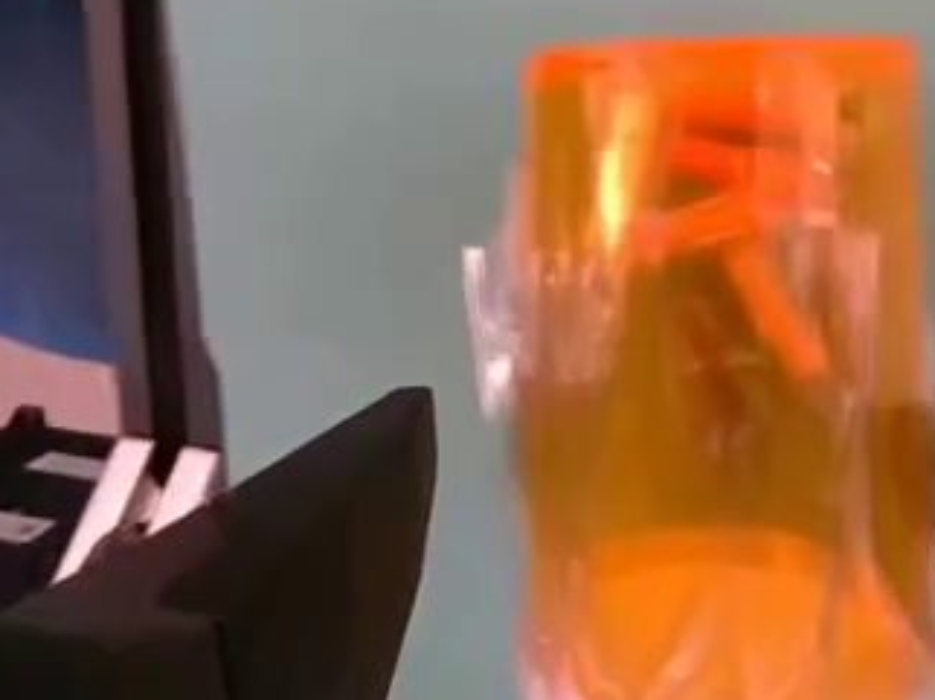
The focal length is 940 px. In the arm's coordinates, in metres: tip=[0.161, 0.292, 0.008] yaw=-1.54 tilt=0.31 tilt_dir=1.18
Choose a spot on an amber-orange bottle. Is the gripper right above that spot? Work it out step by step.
Amber-orange bottle: pixel (721, 370)
Where the gripper would land: (672, 419)
Gap right in the image: about 0.007 m
Gap up in the image: about 0.014 m
Image right, in the arm's axes = (cos(yaw), sin(yaw)) = (cos(-1.54), sin(-1.54)) = (0.031, -1.000)
Image up, in the arm's axes = (-sin(yaw), cos(yaw)) = (1.000, 0.031)
Move = gap right * image right + gap up * image up = 0.007 * (0.031, -1.000) + 0.014 * (1.000, 0.031) = (0.014, -0.007) m
New position = tip + move = (0.161, 0.292) + (0.014, -0.007) = (0.175, 0.285) m
Length of the move = sqrt(0.014^2 + (-0.007)^2) = 0.016 m
Lined up (within 0.02 m)? 0.016 < 0.02, so yes
